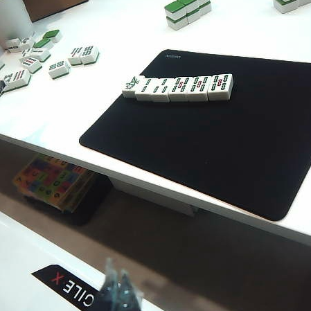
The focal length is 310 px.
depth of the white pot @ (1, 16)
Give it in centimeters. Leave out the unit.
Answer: 88.6
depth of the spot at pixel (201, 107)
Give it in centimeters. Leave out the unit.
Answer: 52.1
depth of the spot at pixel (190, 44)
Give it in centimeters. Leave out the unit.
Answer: 66.8
